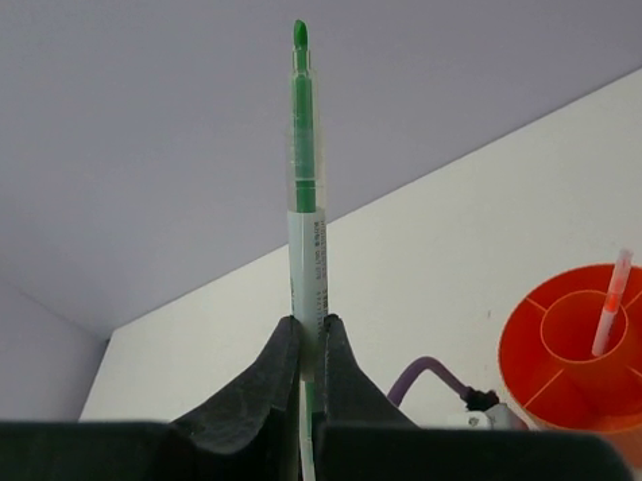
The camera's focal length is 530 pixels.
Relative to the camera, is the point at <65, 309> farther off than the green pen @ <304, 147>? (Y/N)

Y.

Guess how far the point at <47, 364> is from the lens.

105.0 centimetres.

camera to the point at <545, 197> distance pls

64.5 centimetres.

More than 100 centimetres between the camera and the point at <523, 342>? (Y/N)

N.

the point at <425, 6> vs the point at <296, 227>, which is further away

The point at <425, 6>.

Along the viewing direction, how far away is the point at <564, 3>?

63.6 centimetres.

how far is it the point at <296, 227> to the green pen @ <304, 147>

2.0 centimetres.

